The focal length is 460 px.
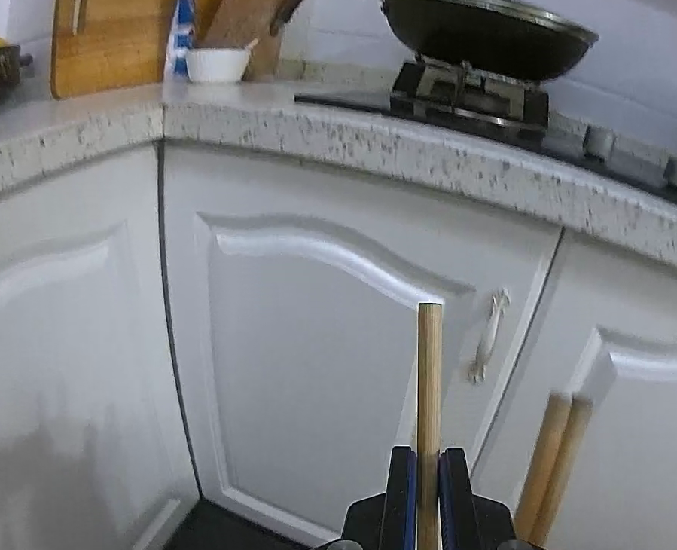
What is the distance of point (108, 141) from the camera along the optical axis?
0.414 metres

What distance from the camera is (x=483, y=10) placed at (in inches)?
19.30

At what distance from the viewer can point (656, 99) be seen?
708 millimetres

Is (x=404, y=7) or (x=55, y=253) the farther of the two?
(x=404, y=7)

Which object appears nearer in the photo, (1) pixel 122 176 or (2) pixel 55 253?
(2) pixel 55 253

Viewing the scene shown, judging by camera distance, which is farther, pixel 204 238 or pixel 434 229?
pixel 204 238

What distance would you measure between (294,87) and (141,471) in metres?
0.627

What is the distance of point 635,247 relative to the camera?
1.064ft

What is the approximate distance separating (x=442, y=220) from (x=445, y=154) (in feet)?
0.224

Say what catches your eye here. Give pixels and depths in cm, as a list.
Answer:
- speckled counter (355, 132): 39.4 cm
- single wooden chopstick (428, 374): 13.0 cm
- wok (491, 31): 51.1 cm

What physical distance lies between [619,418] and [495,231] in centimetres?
24.2

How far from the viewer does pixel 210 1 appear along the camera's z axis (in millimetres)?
769

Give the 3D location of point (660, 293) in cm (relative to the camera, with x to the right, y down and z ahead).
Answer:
(28.7, 0.7, 34.6)

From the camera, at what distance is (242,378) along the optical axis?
60.9cm

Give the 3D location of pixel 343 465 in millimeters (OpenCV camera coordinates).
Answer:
(2, 258, 597)

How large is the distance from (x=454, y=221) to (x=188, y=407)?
514 mm

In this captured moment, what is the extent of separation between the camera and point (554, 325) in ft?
1.326

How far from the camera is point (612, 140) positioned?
40.9 cm
